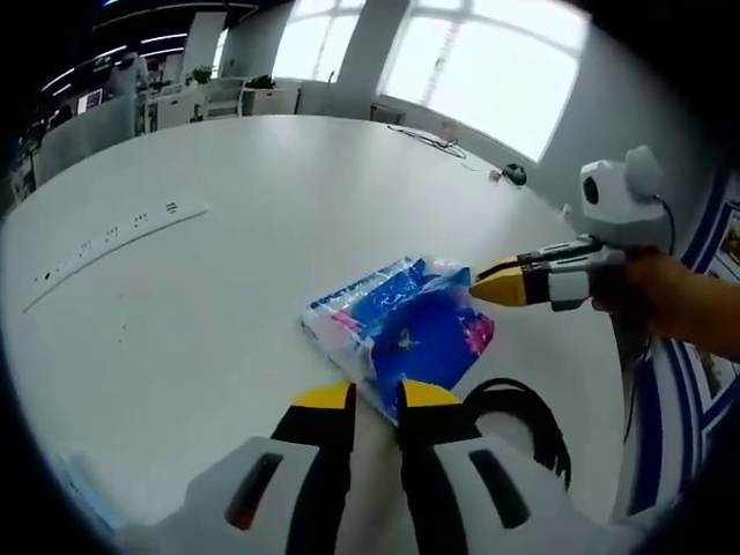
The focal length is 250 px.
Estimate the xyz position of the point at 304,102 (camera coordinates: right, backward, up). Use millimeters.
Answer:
(-827, -2208, 1991)

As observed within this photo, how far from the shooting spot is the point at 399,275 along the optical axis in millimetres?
205

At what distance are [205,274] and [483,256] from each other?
325mm

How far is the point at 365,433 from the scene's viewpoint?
11.7 centimetres

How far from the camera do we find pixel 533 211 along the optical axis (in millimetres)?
727

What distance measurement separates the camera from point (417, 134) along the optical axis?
1158 mm

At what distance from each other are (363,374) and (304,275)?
99 mm

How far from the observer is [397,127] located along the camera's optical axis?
116.0 cm

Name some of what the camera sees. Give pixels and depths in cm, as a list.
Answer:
- blue crinkly plastic tissue pack (399, 330): 15.5 cm
- white desk (231, 266): 17.3 cm

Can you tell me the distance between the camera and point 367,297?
179mm

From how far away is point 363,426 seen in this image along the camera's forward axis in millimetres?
120

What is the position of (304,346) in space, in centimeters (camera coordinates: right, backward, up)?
(-4.6, -14.7, -4.6)

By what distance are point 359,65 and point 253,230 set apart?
112.39 inches

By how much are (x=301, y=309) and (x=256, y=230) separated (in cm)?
10.3

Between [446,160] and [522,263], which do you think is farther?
[446,160]

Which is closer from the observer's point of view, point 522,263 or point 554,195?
point 522,263

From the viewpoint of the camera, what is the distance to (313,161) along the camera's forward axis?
1.286 ft

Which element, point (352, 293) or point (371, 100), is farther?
point (371, 100)
